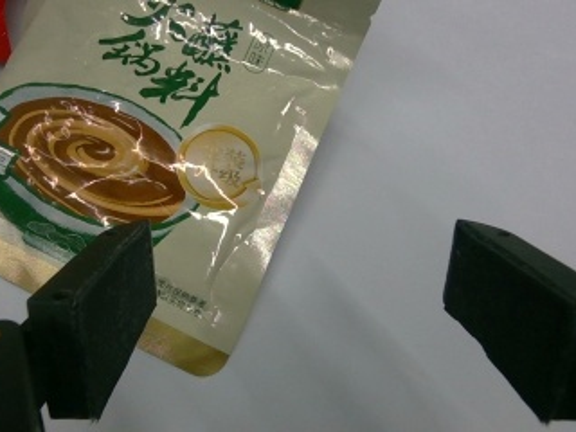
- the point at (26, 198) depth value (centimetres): 12
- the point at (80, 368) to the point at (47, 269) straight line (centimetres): 7
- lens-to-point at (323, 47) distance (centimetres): 17
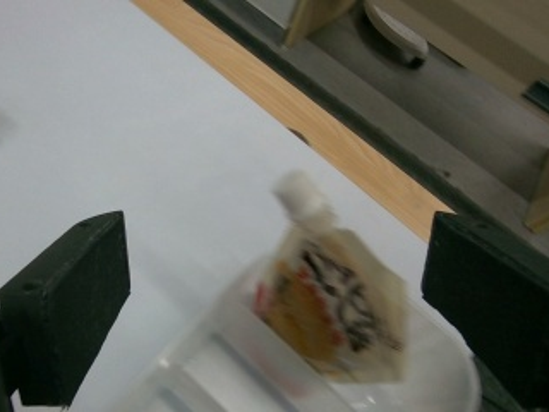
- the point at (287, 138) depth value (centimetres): 40
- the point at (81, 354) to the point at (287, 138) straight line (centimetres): 35
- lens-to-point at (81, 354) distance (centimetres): 7
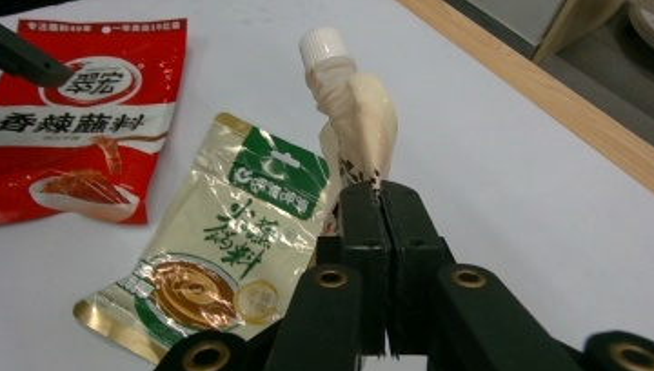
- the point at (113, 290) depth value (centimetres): 25
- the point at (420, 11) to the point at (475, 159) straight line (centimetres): 26
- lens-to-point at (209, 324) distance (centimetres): 24
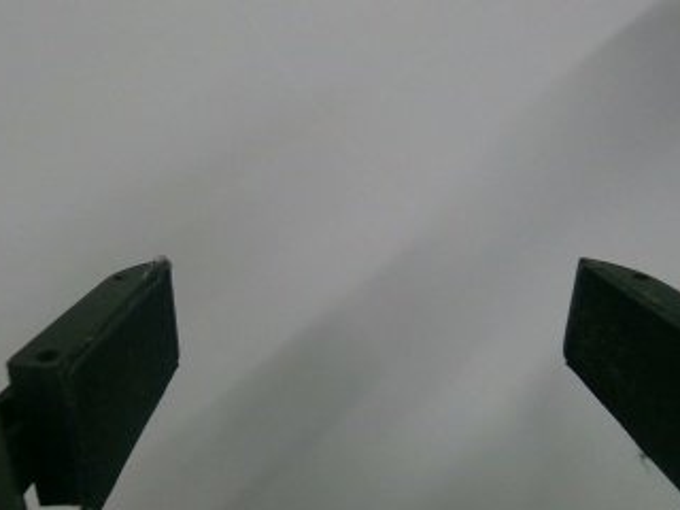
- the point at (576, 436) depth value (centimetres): 14
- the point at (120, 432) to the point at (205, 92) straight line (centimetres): 16
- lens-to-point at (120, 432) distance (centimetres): 7
